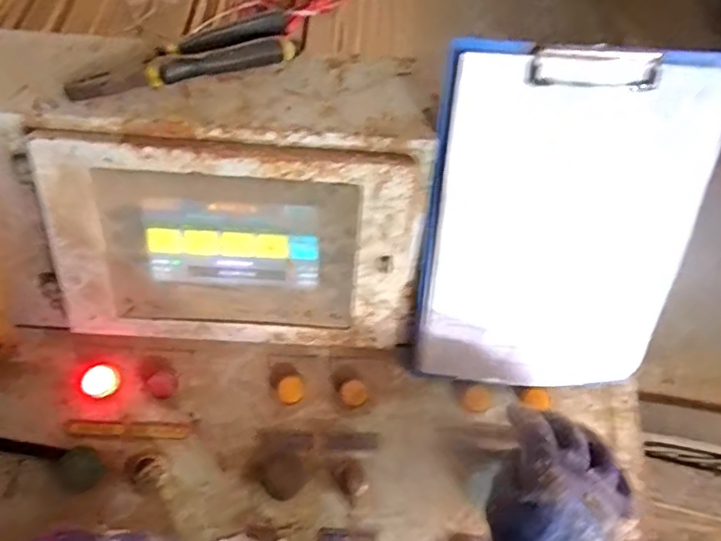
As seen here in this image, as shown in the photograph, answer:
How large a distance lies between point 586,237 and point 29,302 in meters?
0.526

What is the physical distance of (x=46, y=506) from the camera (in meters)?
0.503

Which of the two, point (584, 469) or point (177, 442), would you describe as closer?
point (584, 469)

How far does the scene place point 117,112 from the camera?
468 mm

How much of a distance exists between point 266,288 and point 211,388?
0.385 ft

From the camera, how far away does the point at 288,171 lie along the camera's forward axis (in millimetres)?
459

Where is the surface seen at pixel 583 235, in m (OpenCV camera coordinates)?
(0.196, -0.031, 0.496)

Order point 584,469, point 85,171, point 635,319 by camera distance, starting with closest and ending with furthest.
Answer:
point 584,469, point 85,171, point 635,319

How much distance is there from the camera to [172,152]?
45.0cm

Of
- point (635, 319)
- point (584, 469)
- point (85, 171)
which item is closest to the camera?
point (584, 469)

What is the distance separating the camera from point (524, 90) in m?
0.435

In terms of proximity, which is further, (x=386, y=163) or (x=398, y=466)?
(x=398, y=466)

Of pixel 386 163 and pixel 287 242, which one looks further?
pixel 287 242

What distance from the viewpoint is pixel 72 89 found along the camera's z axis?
1.515ft

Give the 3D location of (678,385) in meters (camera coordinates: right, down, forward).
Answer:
(0.862, 0.311, 1.531)

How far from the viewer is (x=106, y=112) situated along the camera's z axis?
1.534 feet

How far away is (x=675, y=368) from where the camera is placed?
1.537 m

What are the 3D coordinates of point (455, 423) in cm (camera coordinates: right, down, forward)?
(9.2, 14.9, 55.0)

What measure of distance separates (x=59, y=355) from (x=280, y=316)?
22.2cm

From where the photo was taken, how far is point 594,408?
0.564 meters

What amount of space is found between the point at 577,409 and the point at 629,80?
1.027ft

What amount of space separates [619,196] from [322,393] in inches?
12.79

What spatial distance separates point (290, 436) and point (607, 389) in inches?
12.59
